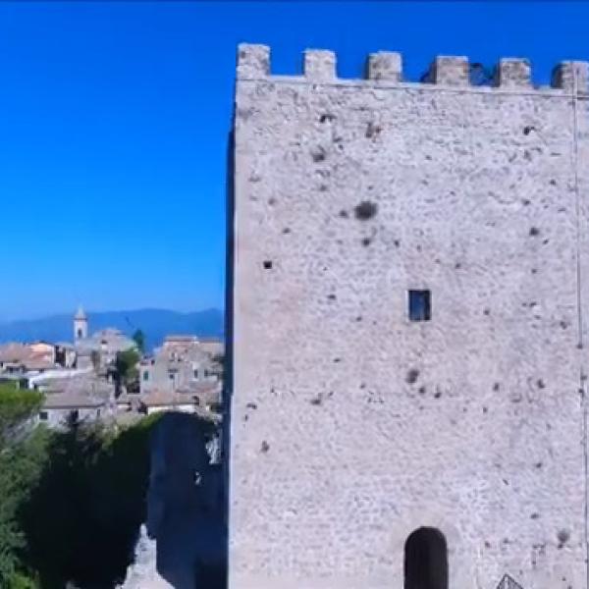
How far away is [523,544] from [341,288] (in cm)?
427

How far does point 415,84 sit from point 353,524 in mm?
5893

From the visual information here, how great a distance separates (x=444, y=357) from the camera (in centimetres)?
1160

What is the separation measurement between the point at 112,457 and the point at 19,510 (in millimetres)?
3763

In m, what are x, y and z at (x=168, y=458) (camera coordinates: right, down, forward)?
(-2.58, 3.36, 17.73)

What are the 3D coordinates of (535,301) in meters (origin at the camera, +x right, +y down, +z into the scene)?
(3.30, 0.10, 11.87)

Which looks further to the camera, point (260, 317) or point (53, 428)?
point (53, 428)

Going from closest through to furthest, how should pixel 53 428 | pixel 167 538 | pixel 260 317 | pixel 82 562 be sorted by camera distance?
pixel 260 317 < pixel 167 538 < pixel 82 562 < pixel 53 428

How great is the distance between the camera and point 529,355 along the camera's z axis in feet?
38.9

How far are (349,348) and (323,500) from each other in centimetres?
202

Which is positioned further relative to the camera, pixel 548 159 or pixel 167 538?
pixel 167 538

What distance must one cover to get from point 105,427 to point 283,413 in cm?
2238

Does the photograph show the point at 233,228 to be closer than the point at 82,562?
Yes

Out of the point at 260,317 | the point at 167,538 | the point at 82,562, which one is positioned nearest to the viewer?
the point at 260,317

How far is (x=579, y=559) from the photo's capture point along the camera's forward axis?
11.8 m

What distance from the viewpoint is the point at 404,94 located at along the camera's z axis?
11594 millimetres

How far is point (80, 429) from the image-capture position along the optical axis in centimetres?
2942

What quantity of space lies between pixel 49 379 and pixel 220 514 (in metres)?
51.8

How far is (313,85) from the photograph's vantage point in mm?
11422

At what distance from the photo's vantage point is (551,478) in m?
11.9

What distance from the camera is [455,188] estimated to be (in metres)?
11.7

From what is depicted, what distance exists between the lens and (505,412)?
38.6 ft

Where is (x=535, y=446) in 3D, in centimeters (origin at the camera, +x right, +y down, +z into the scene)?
(330, 208, 1187)
